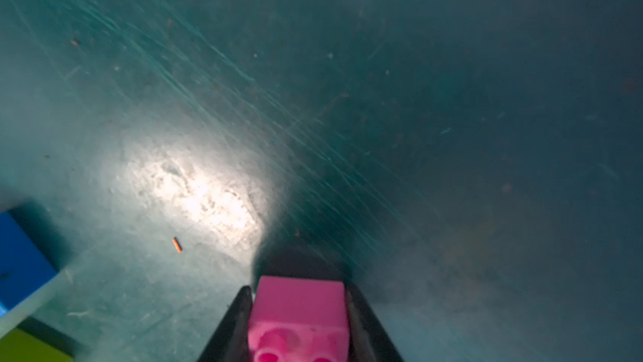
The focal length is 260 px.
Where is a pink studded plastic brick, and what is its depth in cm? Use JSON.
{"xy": [297, 328], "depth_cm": 7.2}
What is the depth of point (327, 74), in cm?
7.7
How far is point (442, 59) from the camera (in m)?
0.073
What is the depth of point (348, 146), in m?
0.082
